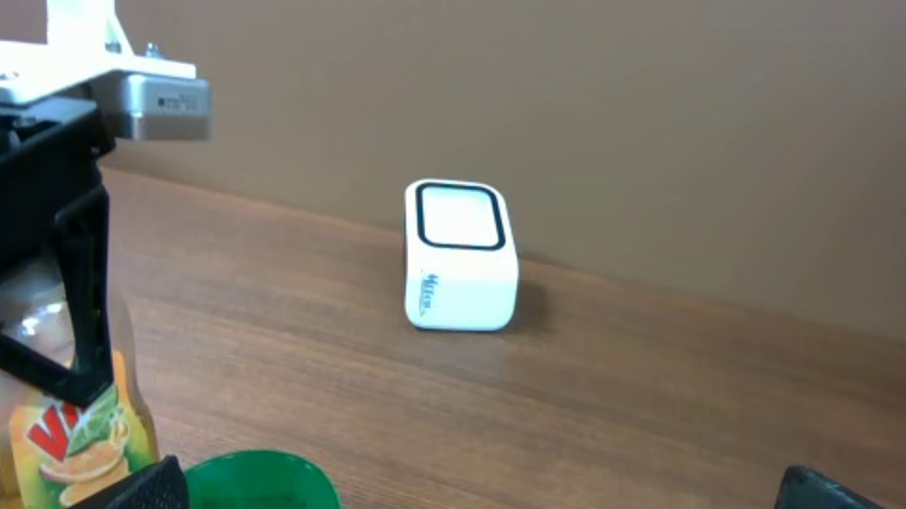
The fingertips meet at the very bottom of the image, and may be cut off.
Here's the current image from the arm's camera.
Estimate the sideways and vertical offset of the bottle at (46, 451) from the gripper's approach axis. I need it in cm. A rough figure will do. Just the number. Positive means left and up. [16, -8]
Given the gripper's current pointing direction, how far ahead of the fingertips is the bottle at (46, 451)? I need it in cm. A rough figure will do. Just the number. 10
